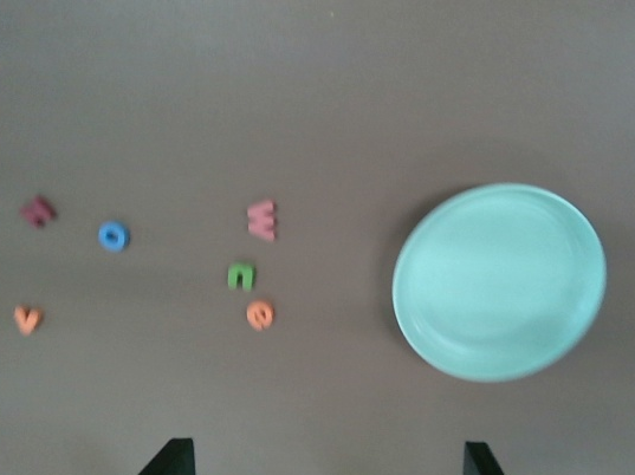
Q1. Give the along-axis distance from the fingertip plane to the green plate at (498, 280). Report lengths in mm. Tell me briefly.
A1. Close to 287 millimetres.

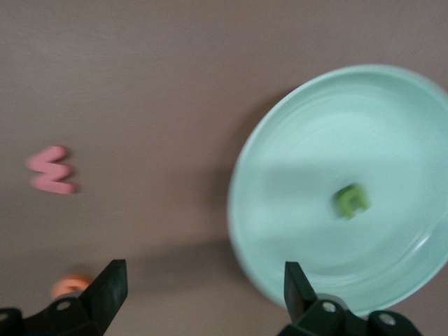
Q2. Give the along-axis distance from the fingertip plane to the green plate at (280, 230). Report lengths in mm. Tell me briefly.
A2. Close to 60 millimetres.

